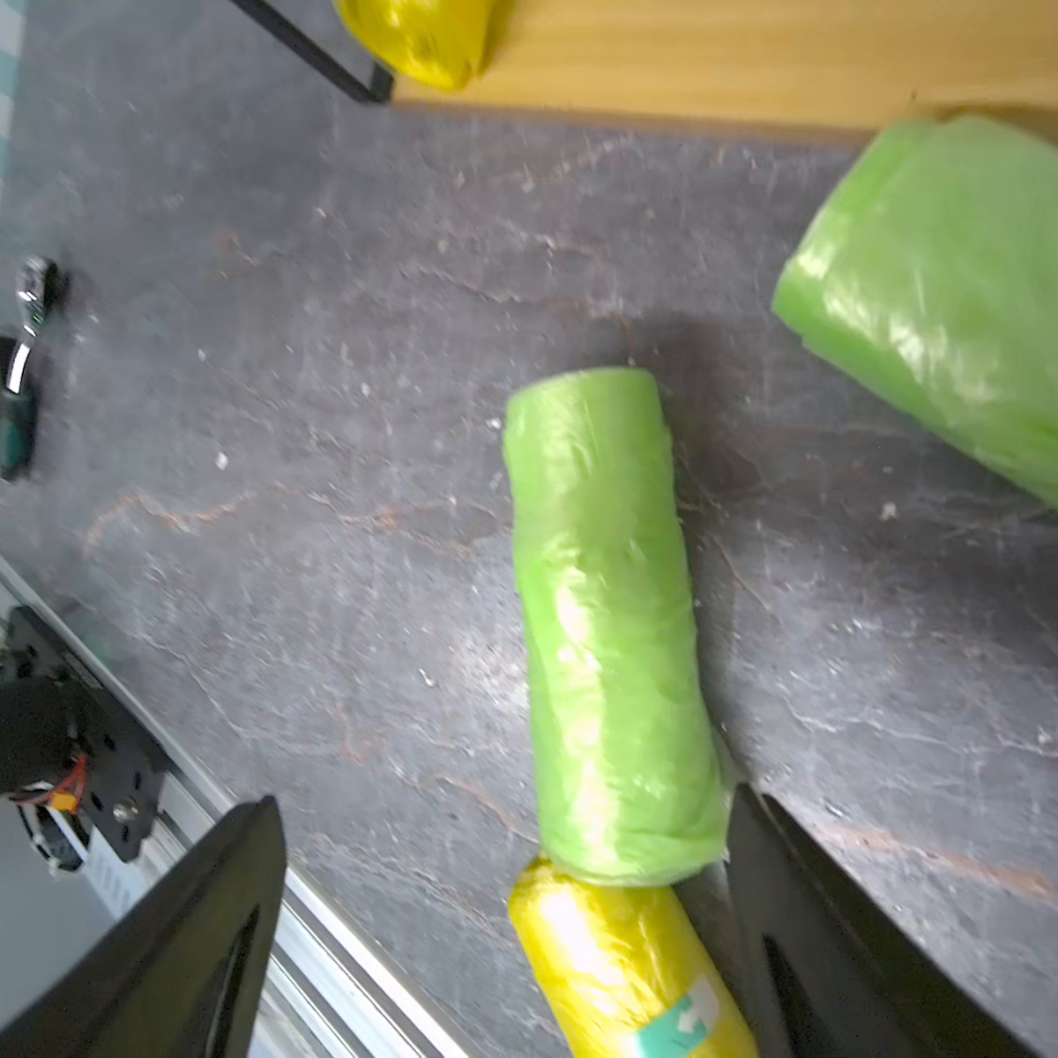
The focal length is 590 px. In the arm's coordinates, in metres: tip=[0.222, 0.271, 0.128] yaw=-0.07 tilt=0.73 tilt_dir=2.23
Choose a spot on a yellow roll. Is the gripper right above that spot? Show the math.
Yellow roll: pixel (623, 967)
Going straight down, the gripper lands at: (642, 727)
Offset right in the image ≈ -0.008 m
Offset up in the image ≈ -0.064 m
Image right, in the arm's axes = (cos(yaw), sin(yaw)) = (cos(-0.07), sin(-0.07)) = (0.998, -0.070)
Image up, in the arm's axes = (-sin(yaw), cos(yaw)) = (0.070, 0.998)
Move = offset right · image right + offset up · image up = -0.008 · (0.998, -0.070) + (-0.064) · (0.070, 0.998) = (-0.012, -0.063) m
New position = tip + move = (0.222, 0.271) + (-0.012, -0.063) = (0.210, 0.208) m
Distance to move = √((-0.012)² + (-0.063)²) = 0.064 m
Lined up (within 0.02 m)? 0.064 ≥ 0.02, so no
